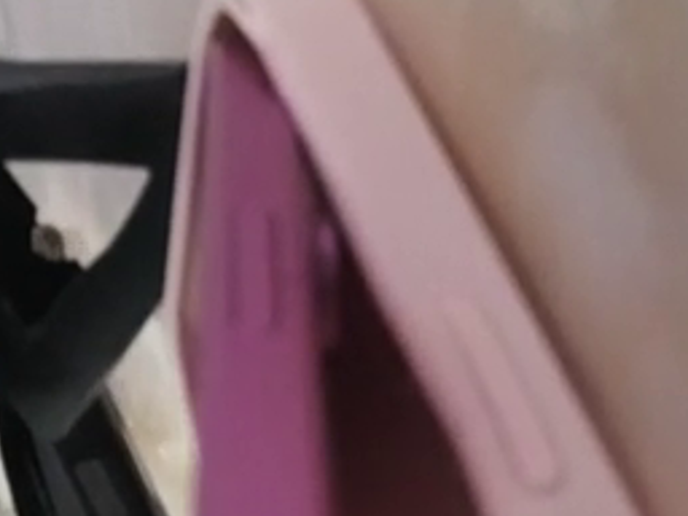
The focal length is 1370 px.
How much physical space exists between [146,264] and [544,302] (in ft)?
0.274

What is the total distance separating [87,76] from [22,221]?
5.1cm

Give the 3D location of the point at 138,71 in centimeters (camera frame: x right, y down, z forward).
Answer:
(-2.5, -2.3, 16.5)

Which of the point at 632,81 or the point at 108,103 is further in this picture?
the point at 108,103

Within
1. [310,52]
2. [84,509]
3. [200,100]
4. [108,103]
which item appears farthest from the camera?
[84,509]

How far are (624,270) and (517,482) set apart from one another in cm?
1.8

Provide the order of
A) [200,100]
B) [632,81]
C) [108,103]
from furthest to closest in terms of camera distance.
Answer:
[108,103] → [200,100] → [632,81]

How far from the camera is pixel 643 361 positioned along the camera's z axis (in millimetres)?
101

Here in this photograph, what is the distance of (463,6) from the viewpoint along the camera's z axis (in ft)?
0.379

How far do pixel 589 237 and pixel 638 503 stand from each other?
0.069ft

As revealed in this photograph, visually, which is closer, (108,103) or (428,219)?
(428,219)

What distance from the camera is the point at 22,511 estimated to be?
0.356 m

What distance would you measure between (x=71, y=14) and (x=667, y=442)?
0.174 meters

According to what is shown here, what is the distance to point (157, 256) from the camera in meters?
0.181

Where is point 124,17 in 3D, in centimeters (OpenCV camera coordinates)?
(-3.4, -3.8, 21.3)

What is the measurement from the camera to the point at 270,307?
3.46 inches

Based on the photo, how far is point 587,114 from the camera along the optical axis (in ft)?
0.334

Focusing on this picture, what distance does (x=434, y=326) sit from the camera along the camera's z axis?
0.103 metres

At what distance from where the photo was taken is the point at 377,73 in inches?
4.76

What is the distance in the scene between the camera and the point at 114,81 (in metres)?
0.165

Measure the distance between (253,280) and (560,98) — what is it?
1.17 inches

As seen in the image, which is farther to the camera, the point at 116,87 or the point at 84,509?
the point at 84,509

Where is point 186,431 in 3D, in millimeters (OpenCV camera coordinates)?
(-26, 29, 229)
